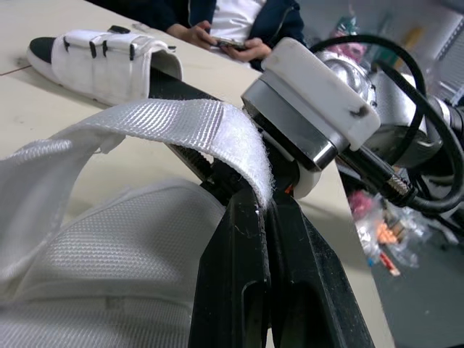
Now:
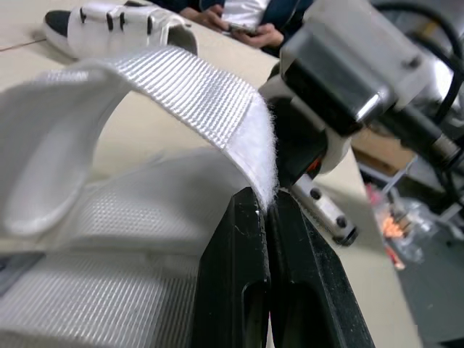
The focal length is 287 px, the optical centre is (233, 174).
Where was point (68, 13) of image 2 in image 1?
[52, 41]
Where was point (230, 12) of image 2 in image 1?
[218, 28]
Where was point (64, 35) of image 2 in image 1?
[49, 62]
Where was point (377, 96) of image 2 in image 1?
[329, 142]
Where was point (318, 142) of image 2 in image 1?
[286, 174]
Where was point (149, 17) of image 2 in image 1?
[131, 44]
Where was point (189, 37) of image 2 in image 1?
[172, 60]
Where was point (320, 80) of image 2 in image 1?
[276, 125]
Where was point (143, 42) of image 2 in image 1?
[126, 68]
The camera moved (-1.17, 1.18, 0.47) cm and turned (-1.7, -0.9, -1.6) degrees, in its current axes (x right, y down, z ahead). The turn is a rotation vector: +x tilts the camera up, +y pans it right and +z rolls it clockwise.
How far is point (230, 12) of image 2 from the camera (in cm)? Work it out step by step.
Match in image 1: (218, 28)
Lens distortion: small
With the camera's turn undone = (218, 28) rotated by (1.7, 0.9, 1.6) degrees = (227, 17)
Disparity in y = 17 - 12 = 5 px, too small to triangulate
Estimated depth ~ 100.5 cm
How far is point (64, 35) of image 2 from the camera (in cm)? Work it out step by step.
Match in image 1: (49, 62)
Lens distortion: small
With the camera's turn undone = (49, 62) rotated by (1.7, 0.9, 1.6) degrees = (56, 48)
Disparity in y = 48 - 35 = 13 px
Pixels from centre = 48 - 174 = -126 px
Depth = (focal length * move down - pixels from centre * move ahead) / disparity = (287 * 1.18 - (-126) * 0.47) / 13 = (338.66 - (-59.22)) / 13 = 397.88 / 13 = 30.6 cm
